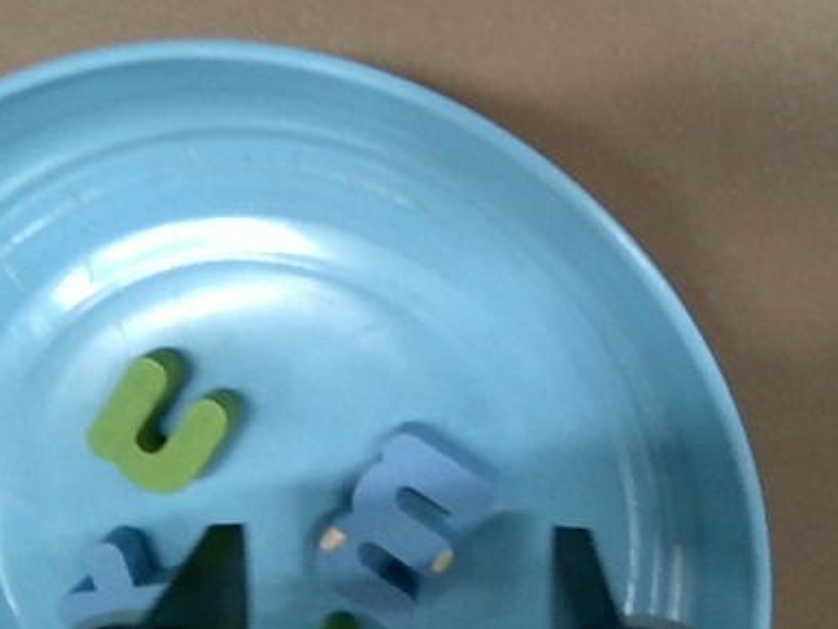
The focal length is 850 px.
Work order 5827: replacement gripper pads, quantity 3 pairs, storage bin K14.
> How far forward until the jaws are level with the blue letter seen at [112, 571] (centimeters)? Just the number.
0.7
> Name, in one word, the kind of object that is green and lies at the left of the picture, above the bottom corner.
Letter
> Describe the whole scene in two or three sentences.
A shiny light blue plate sits on a plain brown surface, with part of it out of frame. On it are a green letter shaped like a U, a blue letter shaped like an M, and another blue piece partly hidden at the lower left. The dark tips of a gripper show at the bottom edge, near a small bit of something green.
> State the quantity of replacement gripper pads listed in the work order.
The work order lists 3 pairs of replacement gripper pads.
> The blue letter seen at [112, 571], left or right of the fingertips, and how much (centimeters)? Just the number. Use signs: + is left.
5.8
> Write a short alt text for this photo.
Colorful toy letters lie on a round plate beneath a robot gripper.
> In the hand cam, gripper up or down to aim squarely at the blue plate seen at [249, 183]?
up
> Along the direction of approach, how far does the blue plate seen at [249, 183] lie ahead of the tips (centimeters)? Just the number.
0.6
